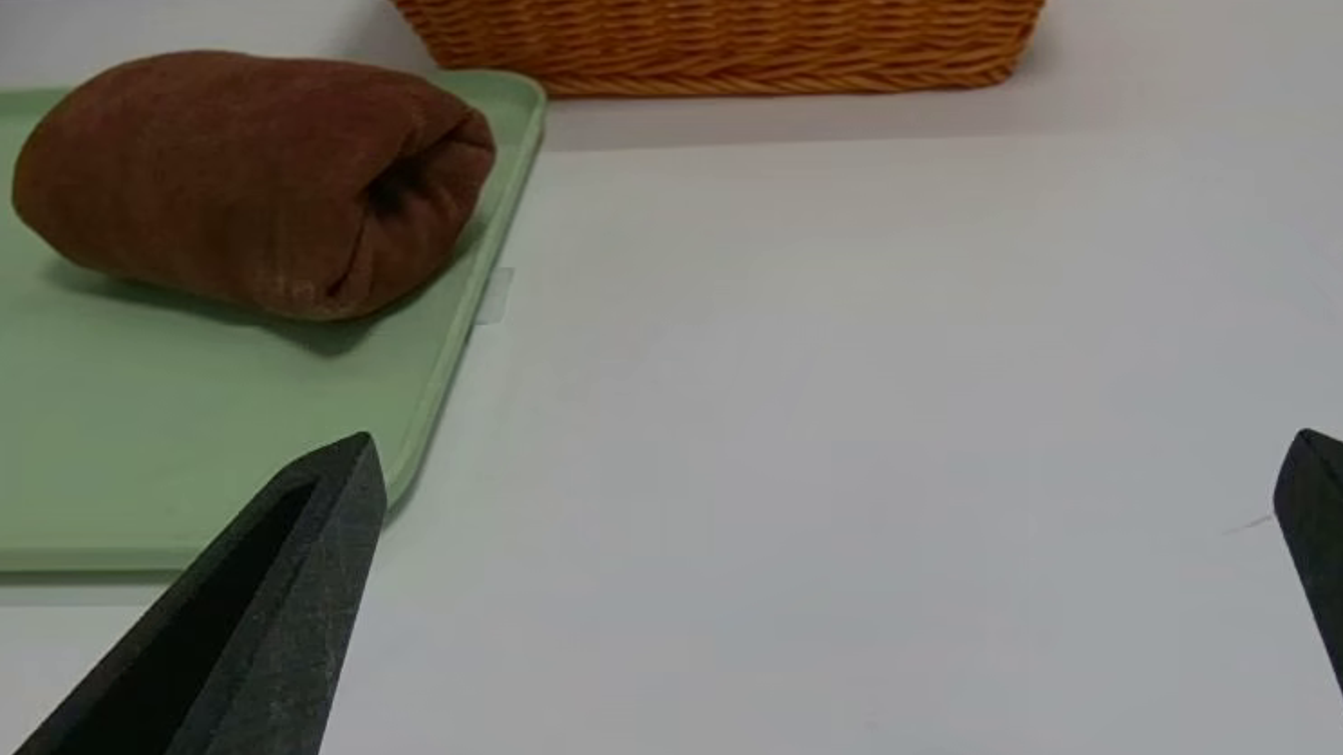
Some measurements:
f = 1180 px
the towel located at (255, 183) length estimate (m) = 0.128
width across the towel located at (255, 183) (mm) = 70
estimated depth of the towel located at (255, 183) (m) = 0.306
